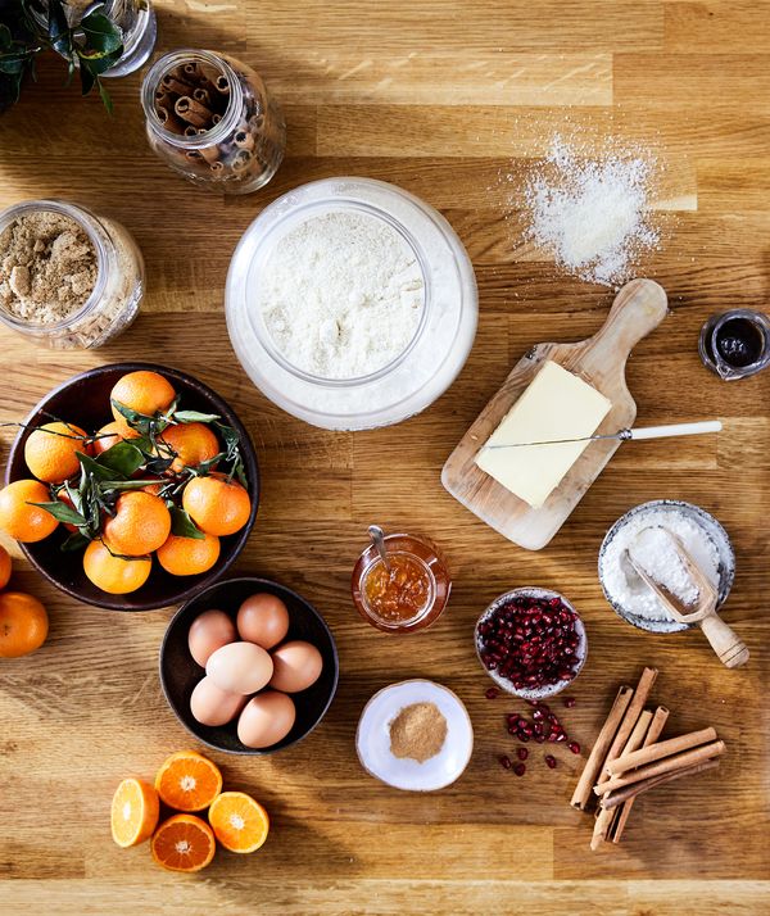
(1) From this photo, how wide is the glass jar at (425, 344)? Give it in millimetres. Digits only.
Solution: 201
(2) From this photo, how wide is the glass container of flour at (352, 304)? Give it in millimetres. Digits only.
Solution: 200
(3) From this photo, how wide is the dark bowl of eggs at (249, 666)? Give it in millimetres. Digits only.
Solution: 154
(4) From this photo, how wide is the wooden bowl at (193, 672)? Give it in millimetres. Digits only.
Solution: 154
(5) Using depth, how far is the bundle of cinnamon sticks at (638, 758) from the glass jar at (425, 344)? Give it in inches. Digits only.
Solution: 16.5
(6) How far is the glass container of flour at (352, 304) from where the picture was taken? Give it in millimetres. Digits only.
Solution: 1017
